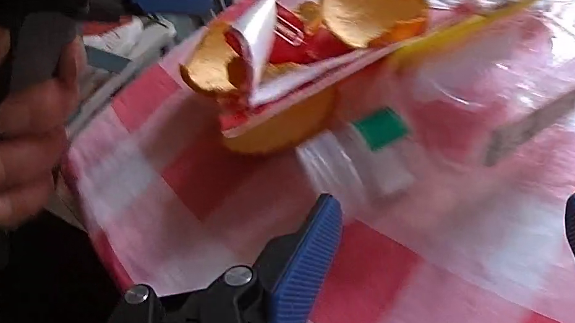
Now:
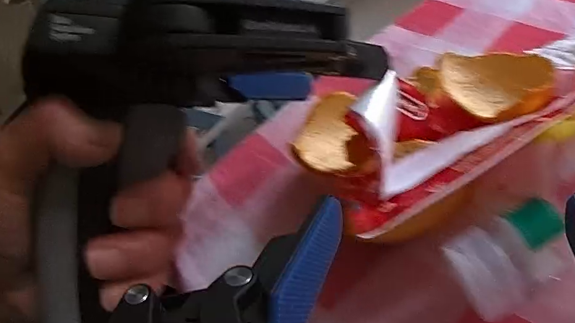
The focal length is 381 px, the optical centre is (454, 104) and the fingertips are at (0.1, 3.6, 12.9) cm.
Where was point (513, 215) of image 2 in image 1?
[362, 122]
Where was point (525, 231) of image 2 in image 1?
[368, 135]
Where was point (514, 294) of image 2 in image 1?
[358, 198]
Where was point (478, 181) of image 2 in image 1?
[334, 92]
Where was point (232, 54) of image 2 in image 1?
out of view
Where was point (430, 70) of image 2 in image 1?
[313, 4]
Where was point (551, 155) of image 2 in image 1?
[402, 71]
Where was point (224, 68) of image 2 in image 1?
out of view
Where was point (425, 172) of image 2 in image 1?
[289, 85]
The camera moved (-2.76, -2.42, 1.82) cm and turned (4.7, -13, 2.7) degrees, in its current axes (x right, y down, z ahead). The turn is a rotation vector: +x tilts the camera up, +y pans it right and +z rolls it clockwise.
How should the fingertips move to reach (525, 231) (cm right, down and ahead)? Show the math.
Same point in image 1: (368, 135)
Lens distortion: too large to triangulate
Depth by eye ≈ 14.5 cm
Right of the camera ≈ 2.9 cm
Down from the camera ≈ 5.1 cm
From the fingertips = (right, down, depth) − fingertips = (2.9, 5.1, 14.5) − (0.1, 3.6, 12.9) = (2.8, 1.5, 1.6) cm
Between the fingers? maybe
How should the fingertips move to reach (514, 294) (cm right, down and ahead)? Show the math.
Same point in image 1: (358, 198)
Lens distortion: too large to triangulate
Depth by eye ≈ 13.6 cm
Right of the camera ≈ 2.4 cm
Down from the camera ≈ 7.5 cm
From the fingertips = (right, down, depth) − fingertips = (2.4, 7.5, 13.6) − (0.1, 3.6, 12.9) = (2.3, 3.9, 0.7) cm
Between the fingers? no
